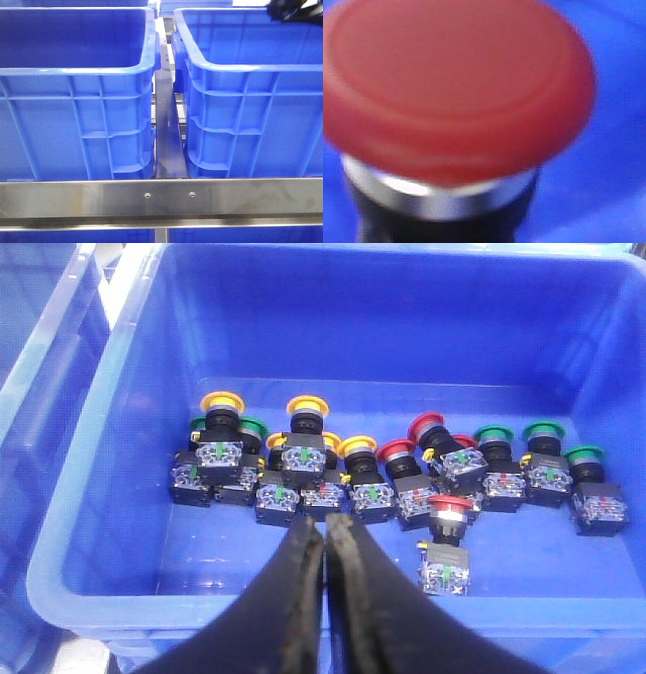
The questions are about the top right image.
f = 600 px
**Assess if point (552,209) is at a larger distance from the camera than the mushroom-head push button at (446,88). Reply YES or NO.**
YES.

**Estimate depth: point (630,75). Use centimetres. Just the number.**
29.9

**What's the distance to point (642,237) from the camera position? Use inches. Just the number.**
12.2

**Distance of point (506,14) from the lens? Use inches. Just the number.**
3.1

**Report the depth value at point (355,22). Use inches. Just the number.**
3.0

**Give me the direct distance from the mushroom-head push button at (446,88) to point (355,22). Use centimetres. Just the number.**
1.6

